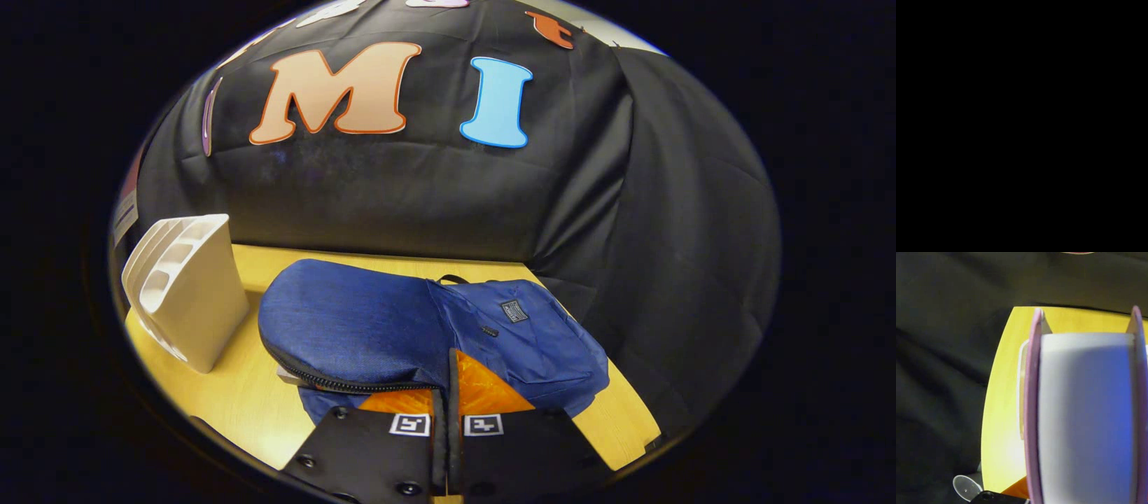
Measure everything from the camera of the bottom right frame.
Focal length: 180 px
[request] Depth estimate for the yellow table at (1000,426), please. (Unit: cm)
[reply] 48.0
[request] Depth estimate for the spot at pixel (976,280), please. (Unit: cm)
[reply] 42.4
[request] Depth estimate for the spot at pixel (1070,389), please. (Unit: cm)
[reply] 8.2
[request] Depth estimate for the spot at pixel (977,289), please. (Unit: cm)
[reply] 46.0
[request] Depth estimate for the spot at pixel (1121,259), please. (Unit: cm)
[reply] 25.7
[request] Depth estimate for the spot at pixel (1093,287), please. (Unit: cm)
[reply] 39.1
